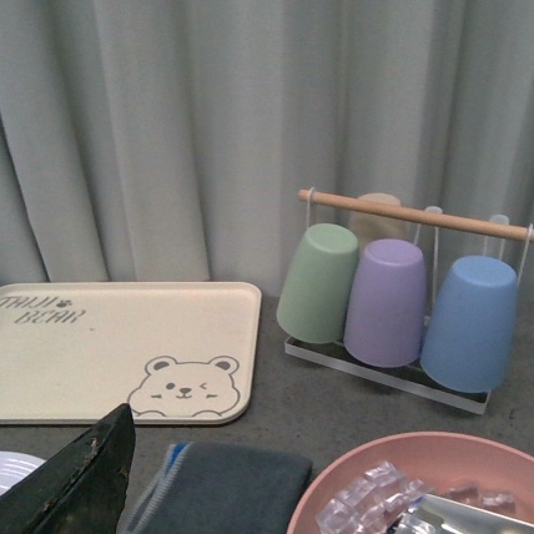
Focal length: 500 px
From the tips of the fingers, how far forward along the approach axis is the cup rack at (409, 379)? About 336 mm
need to line the fingers up with the cup rack at (409, 379), which way, left or right? Right
